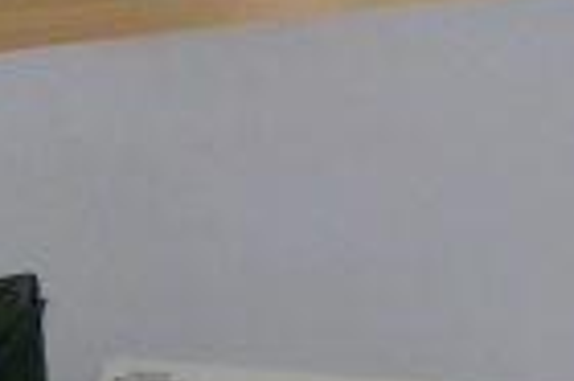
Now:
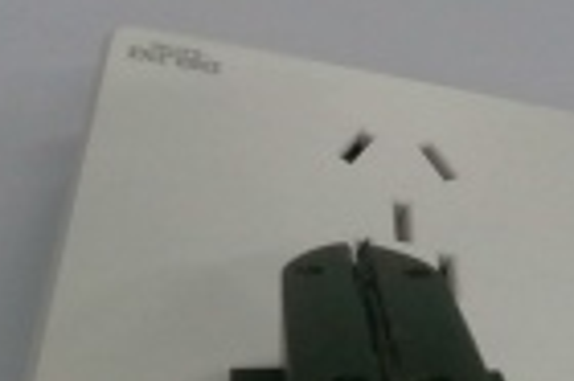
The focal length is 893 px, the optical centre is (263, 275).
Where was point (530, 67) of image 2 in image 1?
[474, 314]
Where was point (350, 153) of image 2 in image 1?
out of view
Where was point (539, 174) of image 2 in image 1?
out of view
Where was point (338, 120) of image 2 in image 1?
out of view
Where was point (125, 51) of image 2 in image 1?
out of view
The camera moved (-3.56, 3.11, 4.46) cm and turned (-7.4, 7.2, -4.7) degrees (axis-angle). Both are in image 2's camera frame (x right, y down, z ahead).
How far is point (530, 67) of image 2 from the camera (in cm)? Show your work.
In image 1: (474, 314)
Lens distortion: small
Without the rotation = (474, 314) rotated by (7.4, -7.2, 4.7) degrees = (359, 211)
Disparity in x = 359 - 530 = -171 px
Pixels from centre = 359 - 263 = 96 px
Depth = (focal length * move right - pixels from centre * move ahead) / disparity = (893 * (-3.56) - 96 * 4.46) / (-171) = (-3179.08 - 428.16) / (-171) = -3607.24 / (-171) = 21.1 cm
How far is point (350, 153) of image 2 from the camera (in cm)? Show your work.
In image 1: out of view, so can't triangulate
Depth by eye: about 14.4 cm
